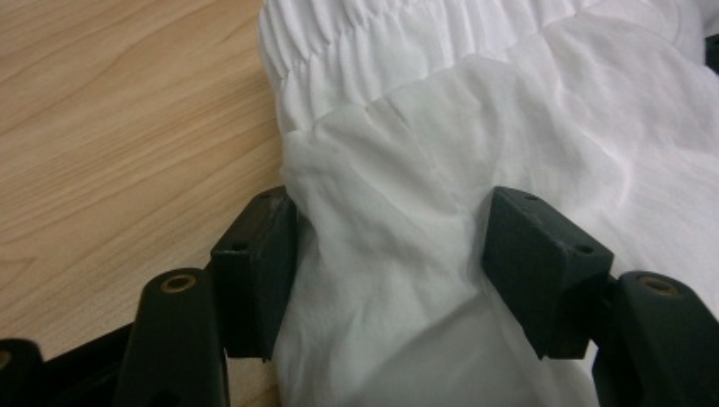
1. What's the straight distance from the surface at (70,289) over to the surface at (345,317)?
78 mm
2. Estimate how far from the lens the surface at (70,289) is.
101 mm
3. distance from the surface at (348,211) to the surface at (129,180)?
74 mm
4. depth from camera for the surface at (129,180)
116 mm
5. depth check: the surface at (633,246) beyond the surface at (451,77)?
no
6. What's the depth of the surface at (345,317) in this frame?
85 mm
